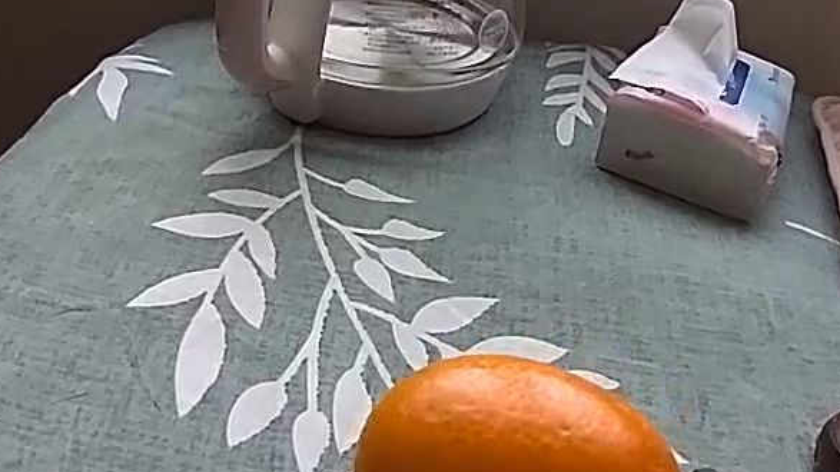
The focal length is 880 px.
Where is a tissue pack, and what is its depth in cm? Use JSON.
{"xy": [699, 115], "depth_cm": 44.5}
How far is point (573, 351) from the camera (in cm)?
34.8
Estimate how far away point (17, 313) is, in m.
0.288
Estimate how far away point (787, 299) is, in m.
0.396
